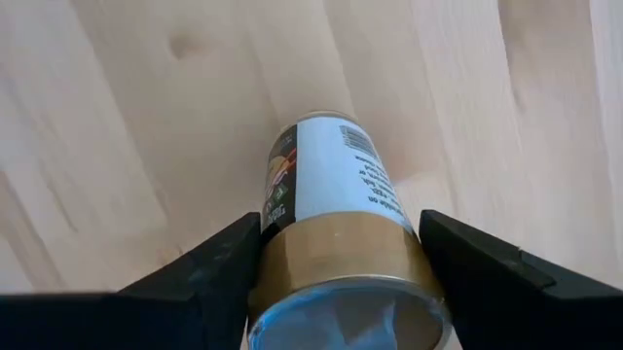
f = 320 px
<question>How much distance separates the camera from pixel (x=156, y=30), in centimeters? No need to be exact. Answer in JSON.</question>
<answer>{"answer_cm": 19}</answer>
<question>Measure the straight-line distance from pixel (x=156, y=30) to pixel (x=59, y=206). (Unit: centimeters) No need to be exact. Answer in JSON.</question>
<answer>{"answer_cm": 14}</answer>
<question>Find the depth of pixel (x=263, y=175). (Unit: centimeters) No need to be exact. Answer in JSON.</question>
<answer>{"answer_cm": 21}</answer>
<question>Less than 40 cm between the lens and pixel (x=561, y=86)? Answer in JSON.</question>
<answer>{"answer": true}</answer>
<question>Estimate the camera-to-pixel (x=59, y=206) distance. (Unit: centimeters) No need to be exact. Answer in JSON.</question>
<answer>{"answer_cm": 22}</answer>
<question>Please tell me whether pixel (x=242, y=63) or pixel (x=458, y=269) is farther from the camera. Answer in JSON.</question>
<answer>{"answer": "pixel (x=242, y=63)"}</answer>
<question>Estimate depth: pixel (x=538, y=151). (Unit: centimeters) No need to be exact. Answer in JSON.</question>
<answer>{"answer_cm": 20}</answer>
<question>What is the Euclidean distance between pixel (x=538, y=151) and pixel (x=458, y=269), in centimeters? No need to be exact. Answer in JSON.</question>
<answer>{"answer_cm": 16}</answer>
